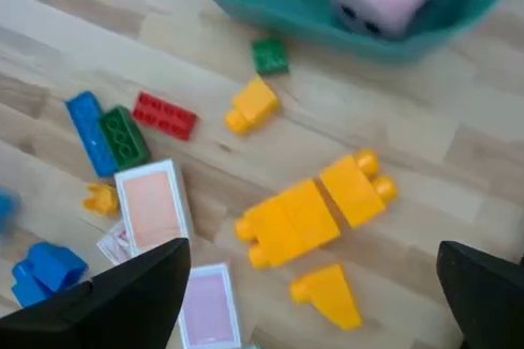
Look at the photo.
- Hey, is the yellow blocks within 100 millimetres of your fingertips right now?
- no
